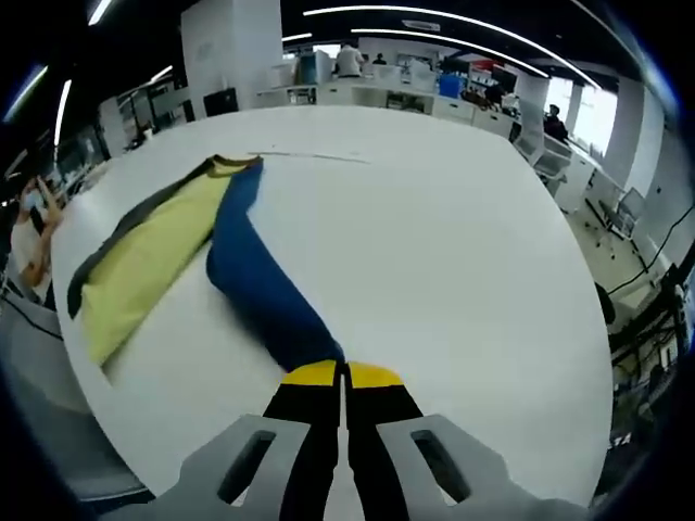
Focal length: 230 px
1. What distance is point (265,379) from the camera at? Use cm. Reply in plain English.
Around 15.8 centimeters.
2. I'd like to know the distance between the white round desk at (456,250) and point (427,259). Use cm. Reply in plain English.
It's about 4.5 centimeters.
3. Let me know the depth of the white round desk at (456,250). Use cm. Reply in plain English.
24.8 centimeters.
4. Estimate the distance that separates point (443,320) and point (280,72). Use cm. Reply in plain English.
The distance is about 282.7 centimeters.
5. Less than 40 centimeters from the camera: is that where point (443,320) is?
Yes.
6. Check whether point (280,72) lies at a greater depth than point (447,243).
Yes.
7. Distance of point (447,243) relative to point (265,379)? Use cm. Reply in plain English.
My estimate is 24.0 centimeters.
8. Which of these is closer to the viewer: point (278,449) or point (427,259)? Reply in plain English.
Point (278,449).
